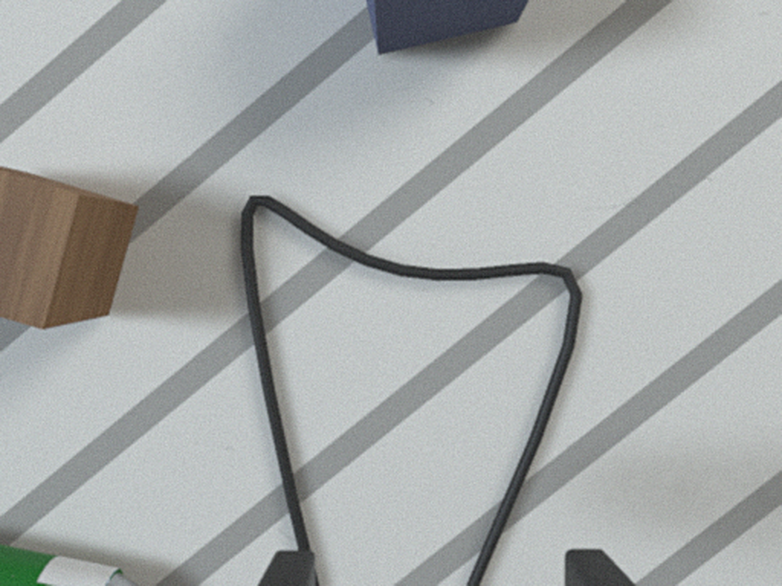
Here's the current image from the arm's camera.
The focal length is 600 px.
Operator: Compute the lateral displacement of the block seen at <58, 251> from the center of the fingertips. I need it in cm.
Robot: It comes to 8 centimetres to the left.
Operator: Identify whether the surface at <744, 164> is left or right of the gripper in the image.
Robot: It's right for the surface at <744, 164>.
Operator: Is the gripper going to be short of the surface at <471, 258> even after moving 10 centimetres in the direction it points?
Robot: no
Operator: Say whether the arm needs to shift left or right to align with the surface at <471, 258>.
Robot: Looks like right.
Operator: displacement to the surface at <581, 113>, fingertip origin, gripper axes
I need it in cm.
Robot: The surface at <581, 113> is 4 centimetres to the right, 10 centimetres up and 6 centimetres forward.
Operator: How much more forward travel do the fingers need to be level with the block seen at <58, 251> in cm?
Robot: It's 3 centimetres.
